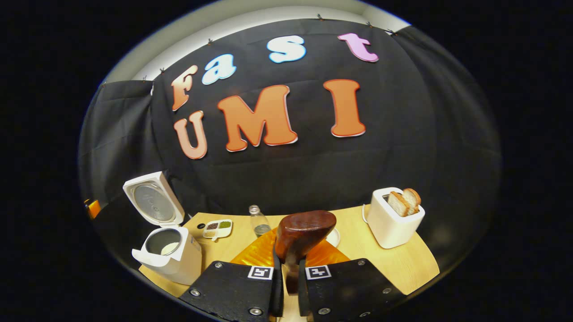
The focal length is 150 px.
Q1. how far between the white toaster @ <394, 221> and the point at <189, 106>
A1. 44.1 inches

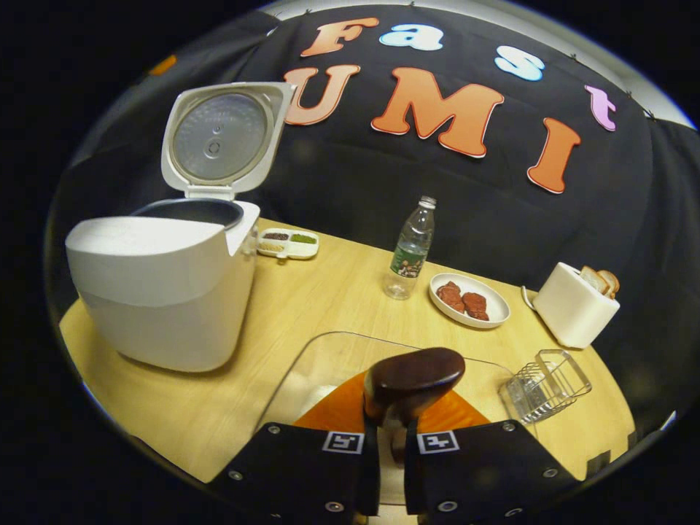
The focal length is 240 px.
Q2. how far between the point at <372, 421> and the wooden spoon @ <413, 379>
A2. 1.5 inches

